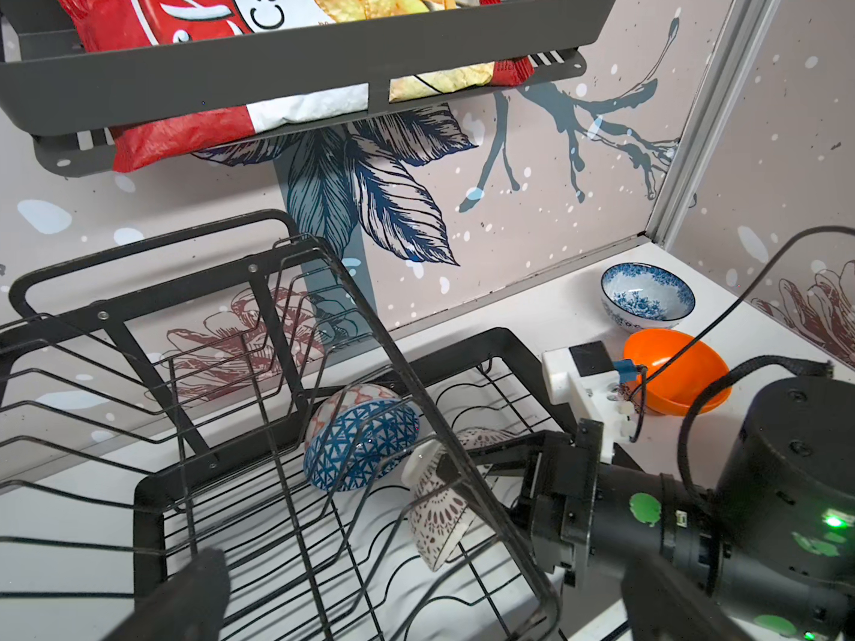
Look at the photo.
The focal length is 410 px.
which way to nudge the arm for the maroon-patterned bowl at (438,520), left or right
right

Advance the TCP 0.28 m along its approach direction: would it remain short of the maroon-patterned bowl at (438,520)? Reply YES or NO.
NO

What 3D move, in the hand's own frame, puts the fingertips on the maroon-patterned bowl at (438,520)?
0.012 m right, 0.146 m down, 0.133 m forward

